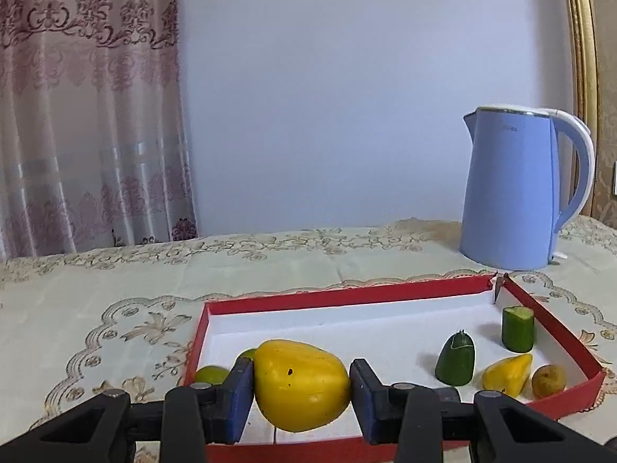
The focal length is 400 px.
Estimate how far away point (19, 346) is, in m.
0.36
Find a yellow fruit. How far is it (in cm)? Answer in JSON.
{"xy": [300, 382], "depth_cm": 12.8}
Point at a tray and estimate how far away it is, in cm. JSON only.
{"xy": [398, 327], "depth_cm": 38.1}
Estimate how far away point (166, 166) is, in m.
1.31
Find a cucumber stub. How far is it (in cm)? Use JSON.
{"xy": [517, 320], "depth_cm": 31.9}
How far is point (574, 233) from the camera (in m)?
0.66
